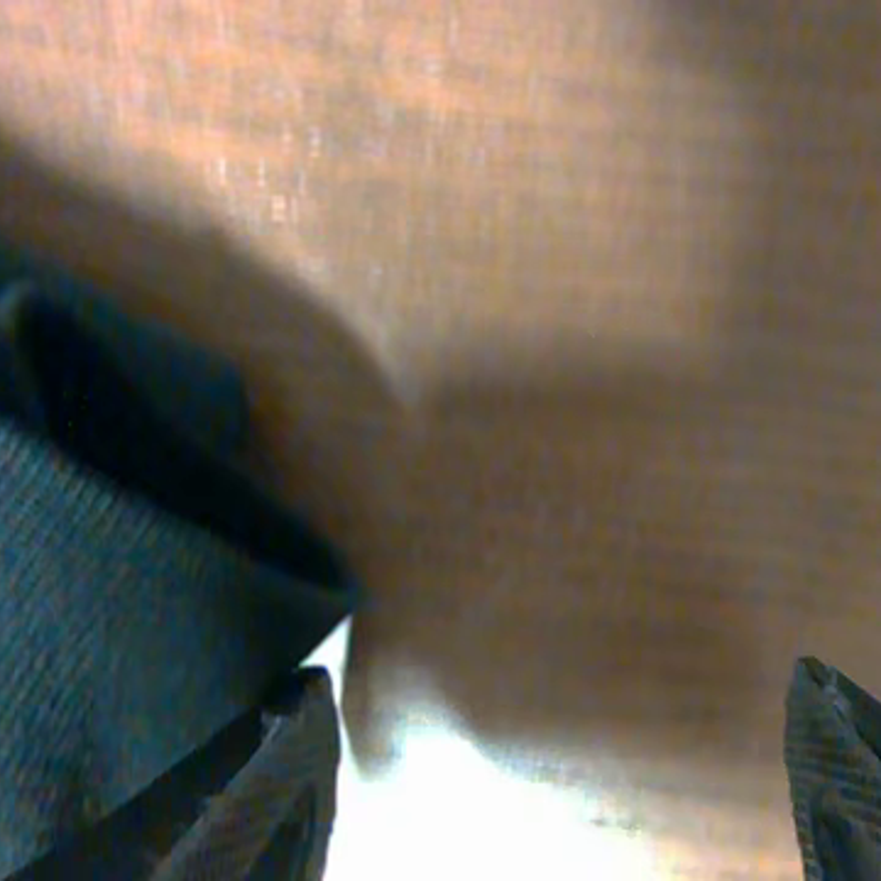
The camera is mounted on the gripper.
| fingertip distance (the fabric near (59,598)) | 59mm |
